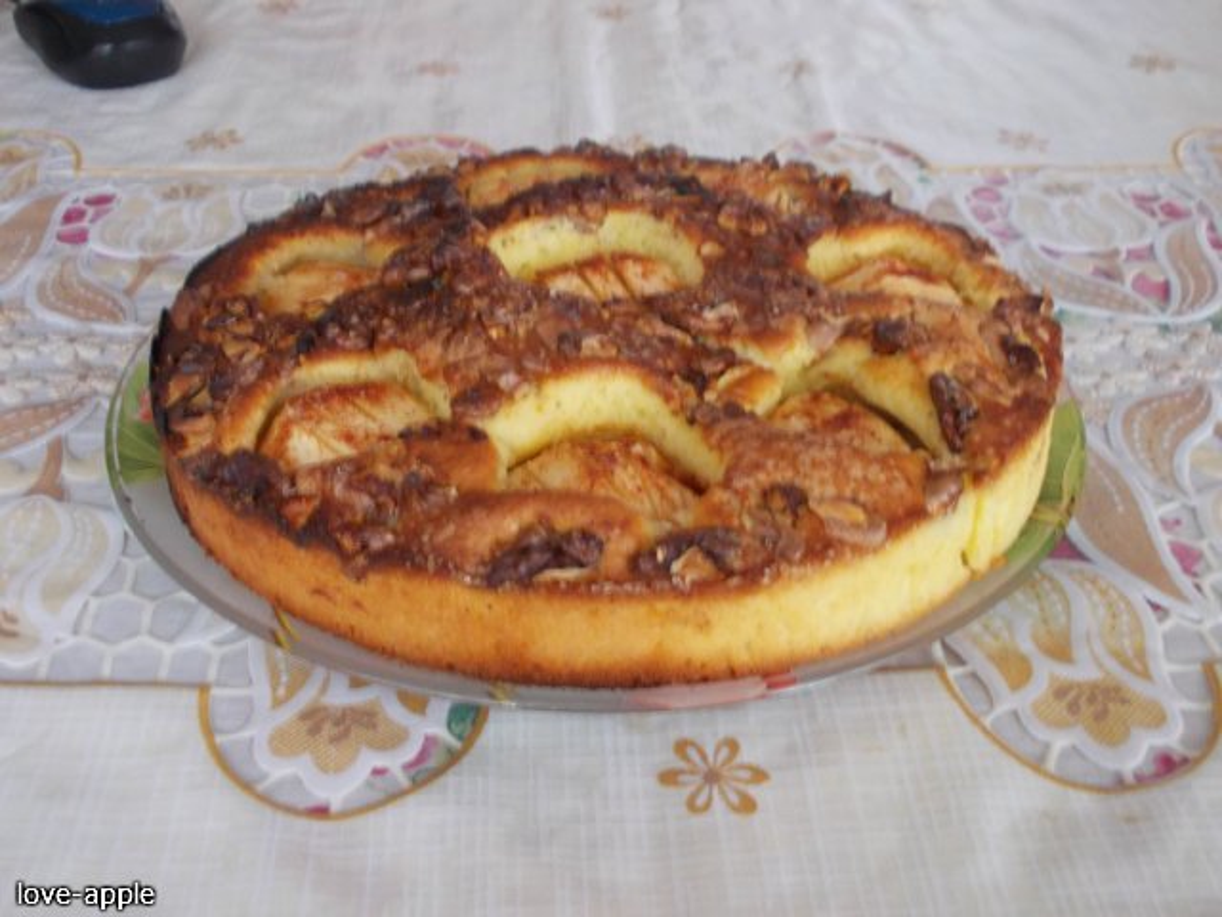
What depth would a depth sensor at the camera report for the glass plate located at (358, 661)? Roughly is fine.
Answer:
around 51 cm
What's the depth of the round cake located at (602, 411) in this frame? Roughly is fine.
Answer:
around 55 cm
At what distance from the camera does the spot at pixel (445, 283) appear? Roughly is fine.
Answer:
around 58 cm
